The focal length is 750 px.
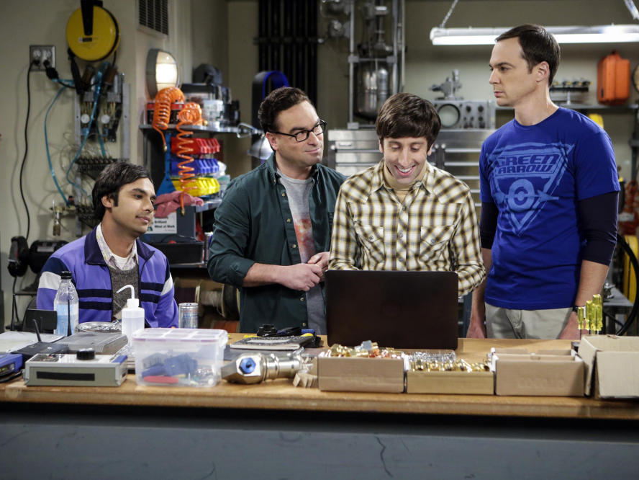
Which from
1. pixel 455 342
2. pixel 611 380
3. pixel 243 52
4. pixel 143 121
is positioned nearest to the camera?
pixel 611 380

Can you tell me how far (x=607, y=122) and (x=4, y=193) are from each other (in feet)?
16.8

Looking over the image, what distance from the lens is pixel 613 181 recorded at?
7.69 feet

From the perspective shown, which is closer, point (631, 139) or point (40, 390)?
point (40, 390)

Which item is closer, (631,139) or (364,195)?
(364,195)

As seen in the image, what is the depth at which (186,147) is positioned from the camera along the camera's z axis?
15.3ft

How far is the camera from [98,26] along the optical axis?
4.68 meters

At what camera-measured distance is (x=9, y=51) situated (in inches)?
195

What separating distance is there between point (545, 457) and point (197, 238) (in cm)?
334

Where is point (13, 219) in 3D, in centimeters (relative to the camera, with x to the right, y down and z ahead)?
(-206, -14, 506)

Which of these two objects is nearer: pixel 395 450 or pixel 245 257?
pixel 395 450

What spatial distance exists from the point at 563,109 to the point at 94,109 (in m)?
3.22

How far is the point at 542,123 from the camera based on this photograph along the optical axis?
244 cm

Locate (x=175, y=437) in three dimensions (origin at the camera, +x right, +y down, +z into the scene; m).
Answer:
(-0.34, 0.47, 1.78)

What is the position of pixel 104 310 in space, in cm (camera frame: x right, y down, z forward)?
(-76, 25, 265)

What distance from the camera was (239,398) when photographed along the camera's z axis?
1761 mm

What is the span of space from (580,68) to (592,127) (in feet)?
16.2

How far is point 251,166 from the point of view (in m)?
7.20

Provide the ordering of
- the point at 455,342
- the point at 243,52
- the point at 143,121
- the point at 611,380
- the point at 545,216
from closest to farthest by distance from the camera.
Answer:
1. the point at 611,380
2. the point at 455,342
3. the point at 545,216
4. the point at 143,121
5. the point at 243,52

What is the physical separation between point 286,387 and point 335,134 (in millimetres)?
4588

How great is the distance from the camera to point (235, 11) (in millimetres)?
7369

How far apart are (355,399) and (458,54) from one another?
232 inches

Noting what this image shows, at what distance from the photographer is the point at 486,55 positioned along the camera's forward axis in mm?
7037
